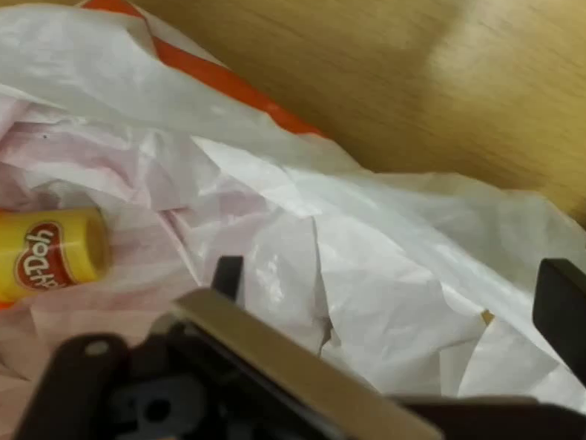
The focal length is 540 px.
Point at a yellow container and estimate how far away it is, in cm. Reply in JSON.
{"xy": [72, 234], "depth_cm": 25.9}
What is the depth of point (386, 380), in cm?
27.6
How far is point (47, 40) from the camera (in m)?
0.19
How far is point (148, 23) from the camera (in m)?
0.22
